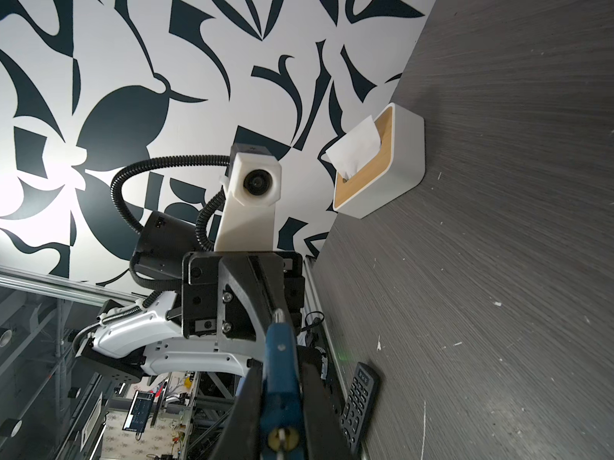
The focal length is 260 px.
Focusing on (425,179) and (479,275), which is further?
(425,179)

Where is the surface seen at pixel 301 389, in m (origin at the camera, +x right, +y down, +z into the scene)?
(-0.002, 0.046, 0.079)

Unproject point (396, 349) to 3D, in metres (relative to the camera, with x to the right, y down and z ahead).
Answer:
(0.119, 0.153, 0.365)

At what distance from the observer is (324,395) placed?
0.243ft

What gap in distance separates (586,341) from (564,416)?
5.3 cm

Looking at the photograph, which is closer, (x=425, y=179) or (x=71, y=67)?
(x=425, y=179)

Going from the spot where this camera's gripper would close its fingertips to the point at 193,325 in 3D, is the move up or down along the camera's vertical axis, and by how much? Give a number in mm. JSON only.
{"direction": "down", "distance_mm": 21}

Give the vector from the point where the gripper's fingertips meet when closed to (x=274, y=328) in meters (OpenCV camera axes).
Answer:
(-0.003, -0.014, 0.009)

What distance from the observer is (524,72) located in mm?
311

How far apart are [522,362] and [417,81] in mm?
434

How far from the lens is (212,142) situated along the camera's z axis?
59.1cm

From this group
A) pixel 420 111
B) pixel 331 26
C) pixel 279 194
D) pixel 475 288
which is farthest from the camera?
pixel 331 26

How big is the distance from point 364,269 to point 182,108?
0.501 meters

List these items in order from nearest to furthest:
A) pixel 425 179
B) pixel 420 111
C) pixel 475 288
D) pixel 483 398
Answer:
1. pixel 483 398
2. pixel 475 288
3. pixel 425 179
4. pixel 420 111

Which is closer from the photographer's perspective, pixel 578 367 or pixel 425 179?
pixel 578 367

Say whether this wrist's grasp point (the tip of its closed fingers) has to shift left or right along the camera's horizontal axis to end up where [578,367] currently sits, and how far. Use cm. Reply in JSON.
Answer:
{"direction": "right", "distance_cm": 20.5}

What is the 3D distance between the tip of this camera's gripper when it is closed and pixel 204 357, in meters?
0.412

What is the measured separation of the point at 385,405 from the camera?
35.5 cm

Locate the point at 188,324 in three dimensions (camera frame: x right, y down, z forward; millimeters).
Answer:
(-96, 71, 198)

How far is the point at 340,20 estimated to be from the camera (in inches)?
21.54

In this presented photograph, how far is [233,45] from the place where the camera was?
0.523 meters

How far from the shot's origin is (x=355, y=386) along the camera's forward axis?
39.1cm

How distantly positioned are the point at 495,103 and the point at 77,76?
0.718m

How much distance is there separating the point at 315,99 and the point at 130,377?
63.6cm

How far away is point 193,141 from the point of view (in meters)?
0.581

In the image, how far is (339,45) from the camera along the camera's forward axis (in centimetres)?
56.6

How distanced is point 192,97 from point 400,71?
470 mm
